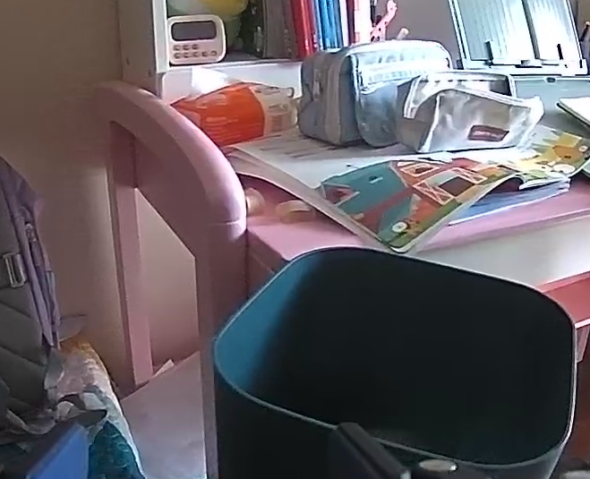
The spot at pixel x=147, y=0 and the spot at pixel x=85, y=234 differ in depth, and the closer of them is the spot at pixel x=147, y=0.
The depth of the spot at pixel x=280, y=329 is 20.0 inches.
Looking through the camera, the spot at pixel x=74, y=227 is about 40.4 inches away.
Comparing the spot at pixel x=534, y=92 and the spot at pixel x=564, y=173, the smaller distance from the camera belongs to the spot at pixel x=564, y=173.
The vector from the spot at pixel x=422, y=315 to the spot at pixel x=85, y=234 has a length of 26.4 inches.
